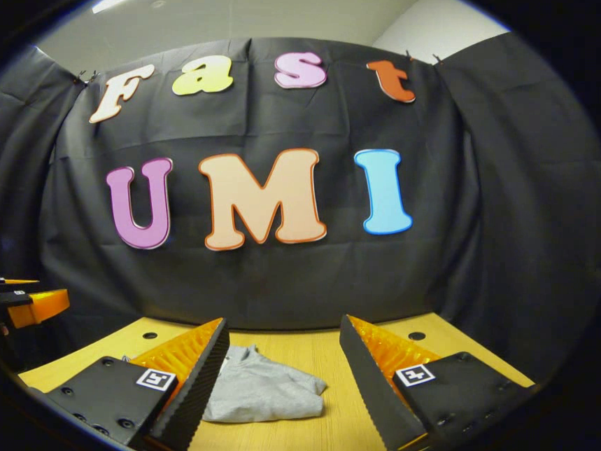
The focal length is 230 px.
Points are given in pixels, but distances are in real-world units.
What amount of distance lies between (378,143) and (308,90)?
312 millimetres

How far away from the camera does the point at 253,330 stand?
26.62 inches

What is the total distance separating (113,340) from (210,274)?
18.94 inches

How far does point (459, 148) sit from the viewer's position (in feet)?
2.396

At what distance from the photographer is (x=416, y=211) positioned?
26.52 inches

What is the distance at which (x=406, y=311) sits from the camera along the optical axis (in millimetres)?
661

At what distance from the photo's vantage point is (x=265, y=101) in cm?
61.2

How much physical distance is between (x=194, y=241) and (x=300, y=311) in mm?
394

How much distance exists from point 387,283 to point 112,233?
901 mm

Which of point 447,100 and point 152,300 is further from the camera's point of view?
point 447,100

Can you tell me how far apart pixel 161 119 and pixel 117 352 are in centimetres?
85.0

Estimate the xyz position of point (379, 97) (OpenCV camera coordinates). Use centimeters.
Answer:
(31.3, -55.1, 69.4)

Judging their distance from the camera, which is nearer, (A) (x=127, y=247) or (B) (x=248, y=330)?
(A) (x=127, y=247)

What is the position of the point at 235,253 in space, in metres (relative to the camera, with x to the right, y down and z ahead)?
(-0.186, 0.093, 0.623)

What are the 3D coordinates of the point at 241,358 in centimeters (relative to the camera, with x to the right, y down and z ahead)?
(-15.4, 41.2, 49.7)

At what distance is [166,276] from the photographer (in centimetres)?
60.2

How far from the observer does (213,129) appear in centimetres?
58.0

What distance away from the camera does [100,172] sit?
1.637 feet

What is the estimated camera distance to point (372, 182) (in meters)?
0.657

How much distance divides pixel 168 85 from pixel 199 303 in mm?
851
